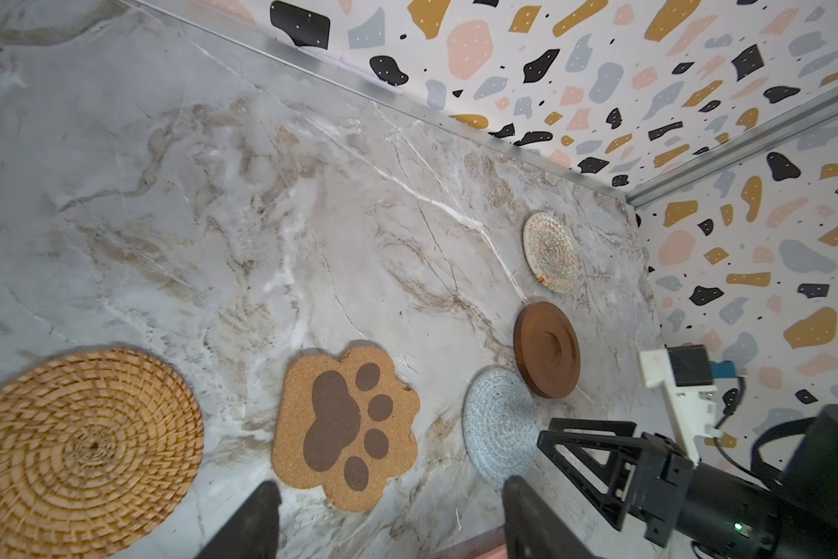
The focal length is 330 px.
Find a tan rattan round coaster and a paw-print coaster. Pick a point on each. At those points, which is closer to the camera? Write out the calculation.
Tan rattan round coaster: pixel (78, 457), depth ≈ 18.4 cm
Paw-print coaster: pixel (344, 440), depth ≈ 25.6 cm
Compare the depths: 18.4 < 25.6
Closer: tan rattan round coaster
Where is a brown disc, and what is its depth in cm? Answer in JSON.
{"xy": [545, 337], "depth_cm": 40.4}
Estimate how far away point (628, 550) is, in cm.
41.1
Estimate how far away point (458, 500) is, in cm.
30.4
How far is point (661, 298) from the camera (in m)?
0.63
